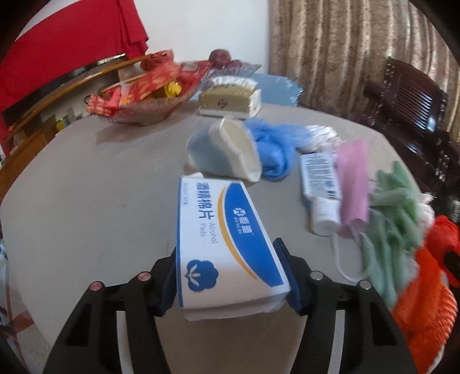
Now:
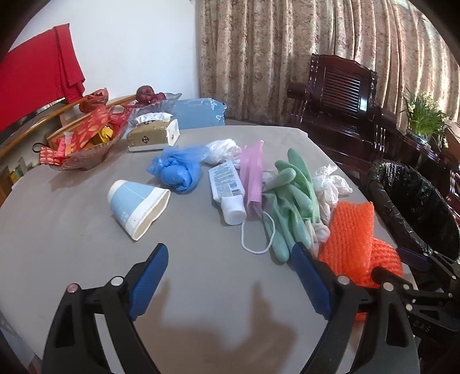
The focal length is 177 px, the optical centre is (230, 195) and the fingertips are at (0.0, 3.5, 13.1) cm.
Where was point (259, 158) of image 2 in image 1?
[364, 161]
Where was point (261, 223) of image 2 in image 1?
[355, 243]
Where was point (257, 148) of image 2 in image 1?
[360, 148]
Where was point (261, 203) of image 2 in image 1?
[367, 222]
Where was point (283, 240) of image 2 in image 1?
[381, 271]
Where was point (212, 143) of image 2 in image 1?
[310, 127]
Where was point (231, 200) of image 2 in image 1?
[329, 206]
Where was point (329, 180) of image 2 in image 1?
[427, 211]
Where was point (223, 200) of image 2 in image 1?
[318, 202]
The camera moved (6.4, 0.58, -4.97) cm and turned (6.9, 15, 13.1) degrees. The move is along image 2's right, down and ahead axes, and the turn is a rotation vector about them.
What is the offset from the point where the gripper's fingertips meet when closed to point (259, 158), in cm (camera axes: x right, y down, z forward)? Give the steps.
In image 1: (364, 161)
Lens distortion: too large to triangulate
Depth by eye ≈ 27.1 cm
Right of the camera ≈ 4.5 cm
Down from the camera ≈ -5.9 cm
Offset = (right, down, depth) − fingertips = (4.5, -5.9, 27.1) − (0.0, 3.5, 13.1) = (4.5, -9.4, 14.0) cm
Between the fingers? no
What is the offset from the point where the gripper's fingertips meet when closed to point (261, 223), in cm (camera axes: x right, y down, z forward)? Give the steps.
In image 1: (355, 243)
Lens distortion: too large to triangulate
Depth by eye ≈ 22.1 cm
Right of the camera = (x − centre x) × depth ÷ focal length = (261 − 230) × 22.1 ÷ 177 = 3.9 cm
Down from the camera = (y − centre y) × depth ÷ focal length = (223 − 195) × 22.1 ÷ 177 = 3.5 cm
Offset = (right, down, depth) − fingertips = (3.9, 3.5, 22.1) − (0.0, 3.5, 13.1) = (3.9, 0.0, 9.0) cm
Between the fingers? no
